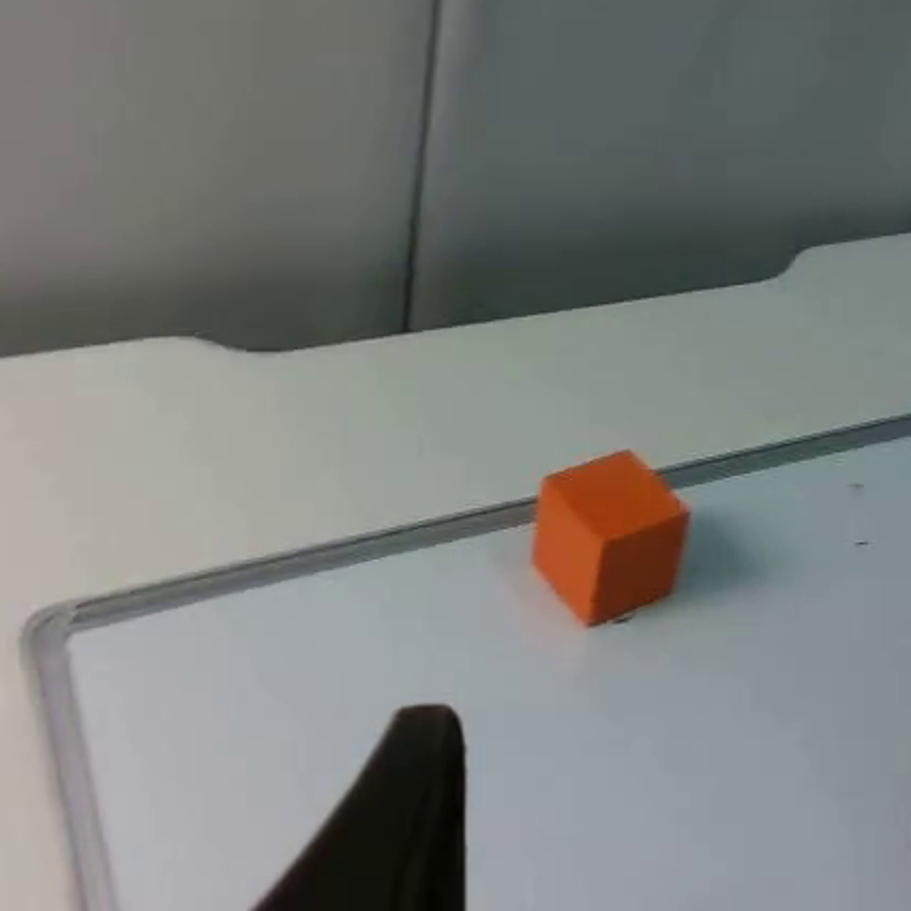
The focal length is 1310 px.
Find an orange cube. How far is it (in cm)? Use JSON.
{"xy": [609, 519], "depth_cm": 55.7}
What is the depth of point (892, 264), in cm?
88.6
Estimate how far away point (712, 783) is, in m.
0.522
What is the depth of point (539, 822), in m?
0.499
